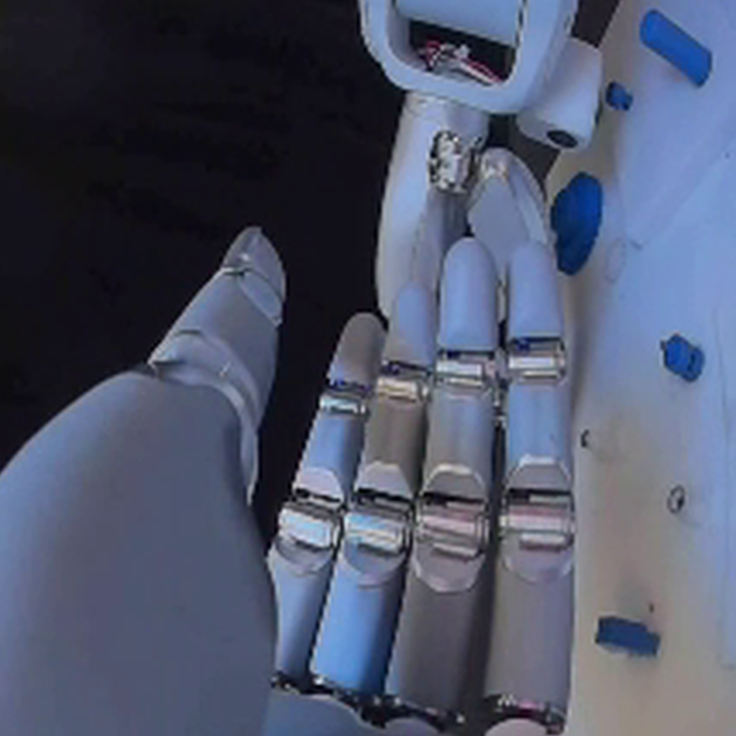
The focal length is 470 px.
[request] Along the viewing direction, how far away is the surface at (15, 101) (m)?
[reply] Roughly 0.780 meters.
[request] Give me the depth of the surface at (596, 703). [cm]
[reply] Roughly 19.8 centimeters.
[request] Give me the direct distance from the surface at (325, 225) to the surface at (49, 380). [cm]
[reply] Roughly 49.1 centimeters.
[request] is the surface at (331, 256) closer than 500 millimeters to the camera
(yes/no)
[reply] No.
